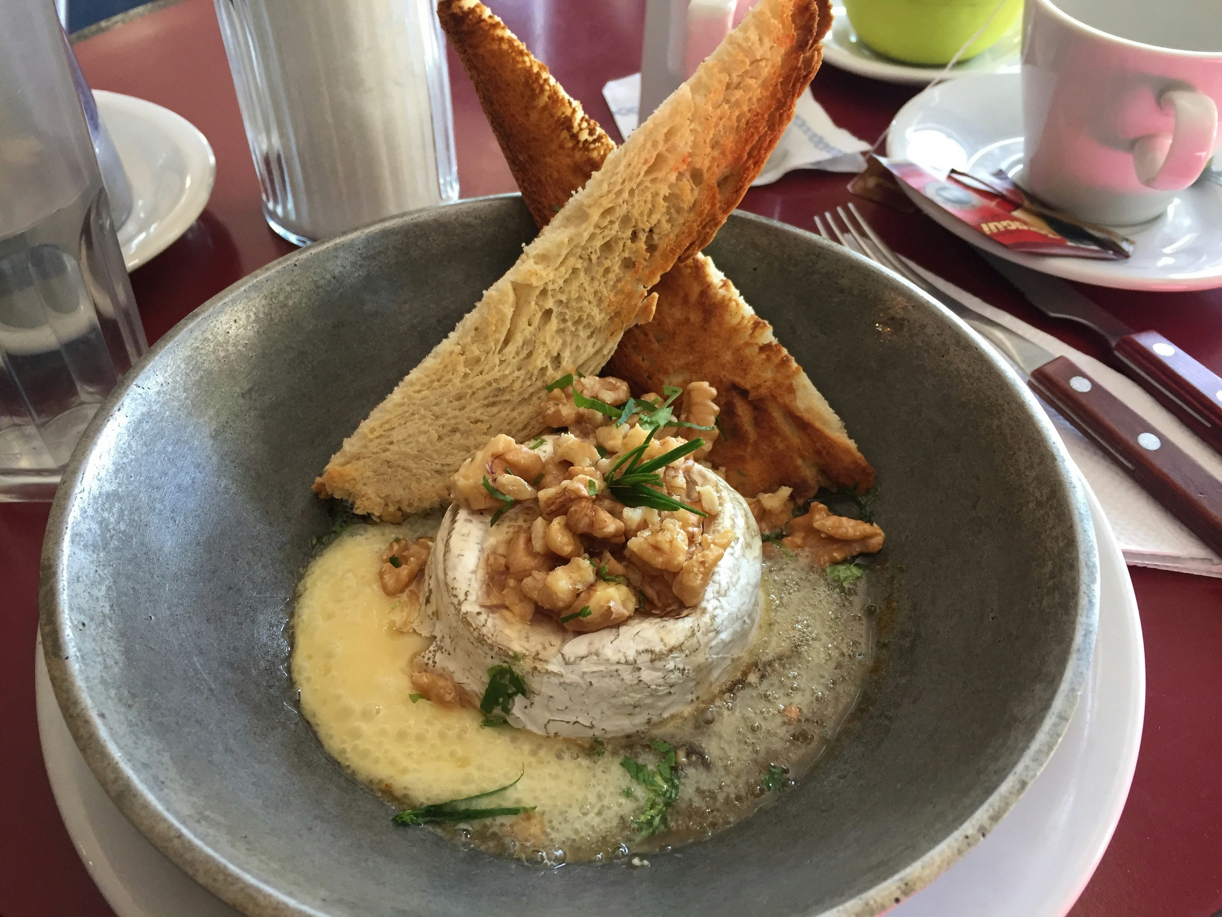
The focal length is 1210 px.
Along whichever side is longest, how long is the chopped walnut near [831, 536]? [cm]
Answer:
~2.3 cm
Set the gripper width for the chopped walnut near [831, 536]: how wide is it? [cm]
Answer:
~1.4 cm
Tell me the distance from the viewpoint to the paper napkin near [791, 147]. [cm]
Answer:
~41.8 cm
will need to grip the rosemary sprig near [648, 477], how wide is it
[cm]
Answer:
~1.5 cm
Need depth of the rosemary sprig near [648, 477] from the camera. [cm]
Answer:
~26.8 cm
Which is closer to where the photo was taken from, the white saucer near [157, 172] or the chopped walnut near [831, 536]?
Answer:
The chopped walnut
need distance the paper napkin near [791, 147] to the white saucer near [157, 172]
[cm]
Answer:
~20.9 cm
